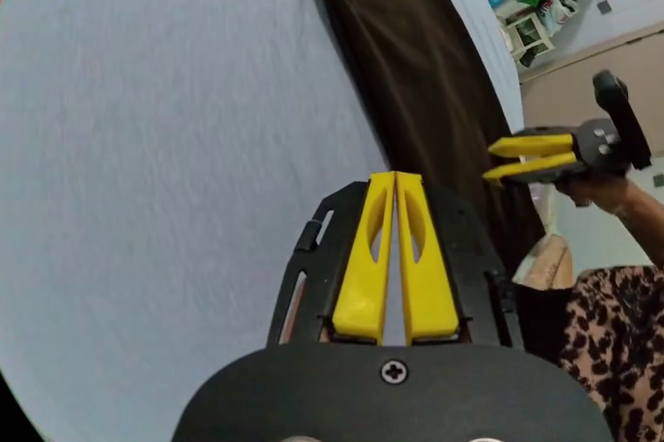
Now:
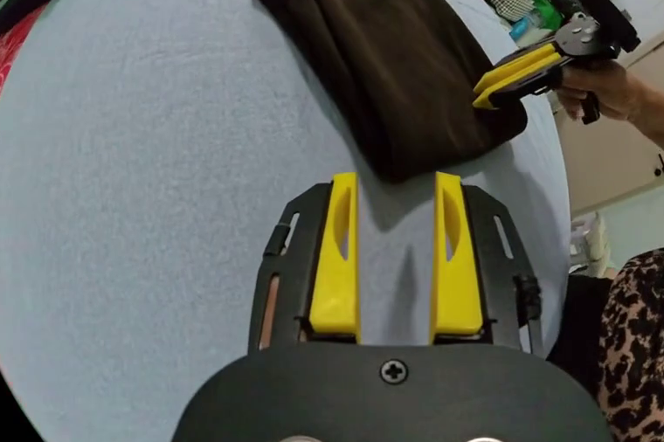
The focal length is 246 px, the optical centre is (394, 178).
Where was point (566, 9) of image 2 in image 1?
out of view
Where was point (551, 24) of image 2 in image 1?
[531, 0]
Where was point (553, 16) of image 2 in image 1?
out of view
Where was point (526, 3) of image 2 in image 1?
out of view
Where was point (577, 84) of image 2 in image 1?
moved
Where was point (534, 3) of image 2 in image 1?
out of view
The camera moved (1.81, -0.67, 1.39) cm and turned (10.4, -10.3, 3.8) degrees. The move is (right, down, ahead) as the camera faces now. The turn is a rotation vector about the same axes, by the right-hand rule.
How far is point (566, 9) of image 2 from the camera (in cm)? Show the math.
Same point in image 1: out of view, so can't triangulate
Estimated depth ≈ 123.1 cm
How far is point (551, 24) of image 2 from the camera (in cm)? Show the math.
Same point in image 1: (531, 0)
Lens distortion: too large to triangulate
Estimated depth ≈ 134.4 cm
